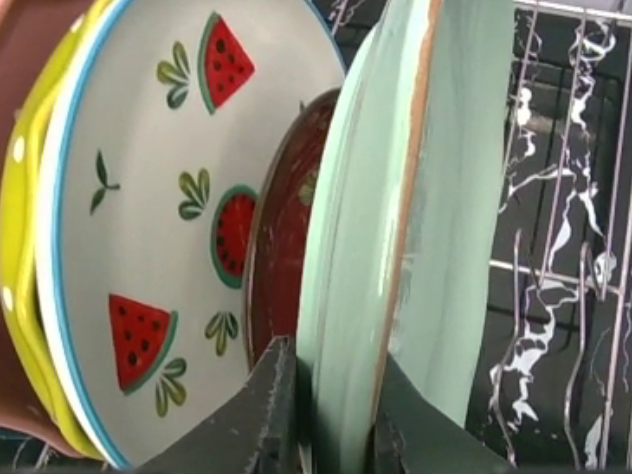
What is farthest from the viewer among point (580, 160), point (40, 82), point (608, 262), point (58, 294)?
point (580, 160)

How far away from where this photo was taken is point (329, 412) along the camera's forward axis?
0.113 metres

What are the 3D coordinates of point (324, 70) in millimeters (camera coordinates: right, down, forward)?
(4, -74, 305)

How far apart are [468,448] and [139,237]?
0.534 ft

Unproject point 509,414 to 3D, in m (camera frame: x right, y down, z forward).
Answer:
(0.098, 0.089, 0.335)

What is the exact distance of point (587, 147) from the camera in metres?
0.408

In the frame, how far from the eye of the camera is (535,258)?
1.230 ft

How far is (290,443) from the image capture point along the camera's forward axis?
0.100 m

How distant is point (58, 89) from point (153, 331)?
0.278ft

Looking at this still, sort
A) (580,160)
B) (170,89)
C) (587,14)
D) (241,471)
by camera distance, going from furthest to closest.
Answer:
(587,14) > (580,160) > (170,89) > (241,471)

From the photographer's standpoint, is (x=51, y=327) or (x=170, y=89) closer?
(x=51, y=327)

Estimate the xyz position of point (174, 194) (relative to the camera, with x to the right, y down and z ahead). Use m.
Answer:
(-0.049, -0.015, 0.240)

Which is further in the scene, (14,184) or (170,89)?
(170,89)

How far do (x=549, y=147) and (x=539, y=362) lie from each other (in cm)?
13.7

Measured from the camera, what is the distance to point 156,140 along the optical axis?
0.756ft

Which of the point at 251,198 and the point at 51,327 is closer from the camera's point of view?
the point at 51,327

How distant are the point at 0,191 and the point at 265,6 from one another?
122 millimetres

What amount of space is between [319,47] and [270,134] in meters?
0.045

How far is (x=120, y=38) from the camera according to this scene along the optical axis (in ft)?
0.666

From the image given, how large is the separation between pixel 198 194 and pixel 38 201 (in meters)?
0.076

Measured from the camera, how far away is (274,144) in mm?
293

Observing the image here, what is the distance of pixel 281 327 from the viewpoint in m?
0.223

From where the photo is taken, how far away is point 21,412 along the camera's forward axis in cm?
23.0
